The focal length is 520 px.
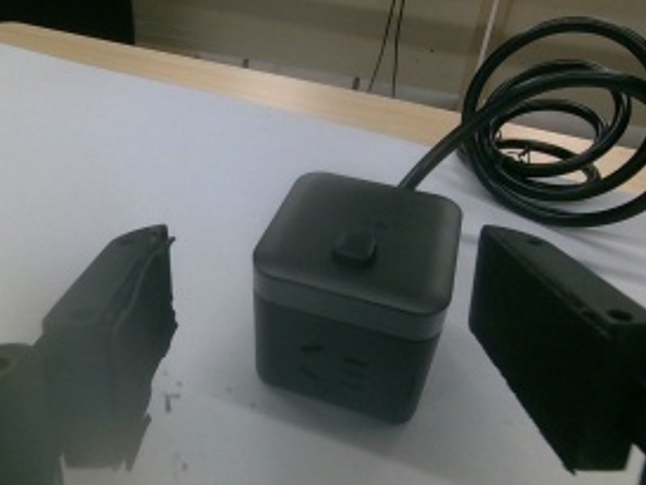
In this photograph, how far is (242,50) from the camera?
4.926 feet

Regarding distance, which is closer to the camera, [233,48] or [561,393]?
[561,393]

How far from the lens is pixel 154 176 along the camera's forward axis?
284 millimetres

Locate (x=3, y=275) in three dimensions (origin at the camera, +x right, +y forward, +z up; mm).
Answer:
(-143, 217, -15)

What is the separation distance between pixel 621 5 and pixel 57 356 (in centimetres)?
138.7

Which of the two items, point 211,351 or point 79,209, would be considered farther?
point 79,209

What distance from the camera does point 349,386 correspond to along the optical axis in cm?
17.1

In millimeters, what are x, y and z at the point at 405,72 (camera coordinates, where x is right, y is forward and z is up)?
(217, 1382, 454)

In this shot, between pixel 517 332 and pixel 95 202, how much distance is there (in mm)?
233

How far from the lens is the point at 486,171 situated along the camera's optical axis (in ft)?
0.927

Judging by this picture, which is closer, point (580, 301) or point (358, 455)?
point (580, 301)

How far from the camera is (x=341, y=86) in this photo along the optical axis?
146.0 centimetres

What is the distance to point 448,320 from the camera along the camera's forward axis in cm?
21.9

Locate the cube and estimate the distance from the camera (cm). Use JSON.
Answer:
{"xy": [360, 289], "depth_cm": 14.7}

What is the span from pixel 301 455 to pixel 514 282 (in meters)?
0.108

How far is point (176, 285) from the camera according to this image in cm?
22.1

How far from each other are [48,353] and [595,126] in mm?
307

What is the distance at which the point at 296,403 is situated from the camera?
7.17 inches
